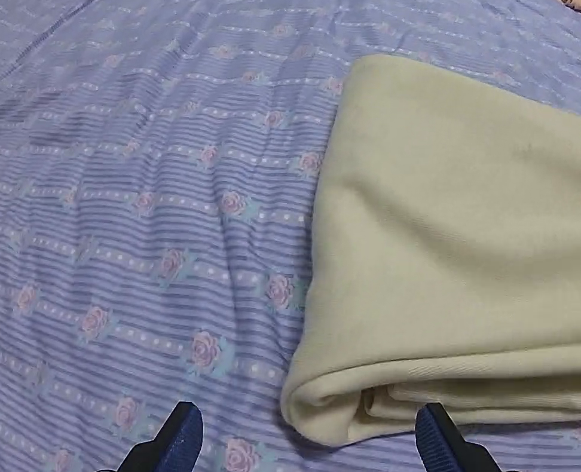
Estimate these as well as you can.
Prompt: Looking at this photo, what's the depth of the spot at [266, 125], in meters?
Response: Approximately 0.297m.

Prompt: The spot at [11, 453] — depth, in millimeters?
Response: Approximately 172mm.

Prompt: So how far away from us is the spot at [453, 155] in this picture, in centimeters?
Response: Approximately 20.9cm.

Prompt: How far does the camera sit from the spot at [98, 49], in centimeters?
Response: Approximately 41.5cm.

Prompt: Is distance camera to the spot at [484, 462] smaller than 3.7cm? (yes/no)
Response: No.

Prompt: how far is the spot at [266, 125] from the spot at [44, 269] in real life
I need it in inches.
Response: Approximately 8.4in.

